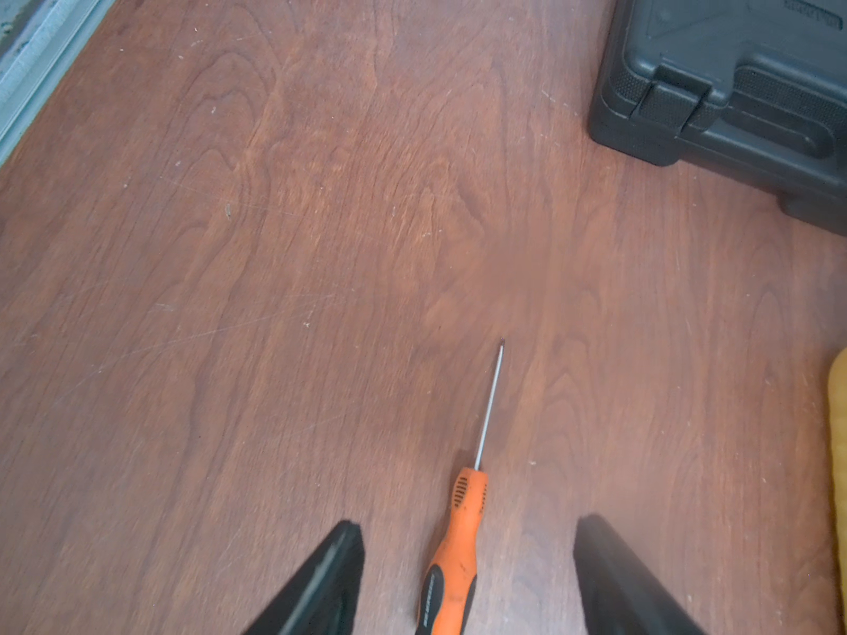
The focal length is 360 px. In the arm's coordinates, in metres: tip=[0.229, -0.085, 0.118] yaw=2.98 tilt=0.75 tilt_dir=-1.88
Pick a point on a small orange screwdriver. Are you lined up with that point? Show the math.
Small orange screwdriver: pixel (468, 506)
Going straight down, the gripper lands at: (447, 477)
Error right in the image ~ 0.010 m
Error up in the image ~ -0.012 m
Image right, in the arm's axes = (cos(yaw), sin(yaw)) = (cos(2.98), sin(2.98)) = (-0.987, 0.161)
Image up, in the arm's axes = (-sin(yaw), cos(yaw)) = (-0.161, -0.987)
Move = error right * image right + error up * image up = 0.010 * (-0.987, 0.161) + (-0.012) * (-0.161, -0.987) = (-0.008, 0.013) m
New position = tip + move = (0.229, -0.085) + (-0.008, 0.013) = (0.221, -0.072) m
Length of the move = sqrt((-0.008)**2 + 0.013**2) = 0.015 m
Lined up (within 0.02 m)? 0.015 < 0.02, so yes
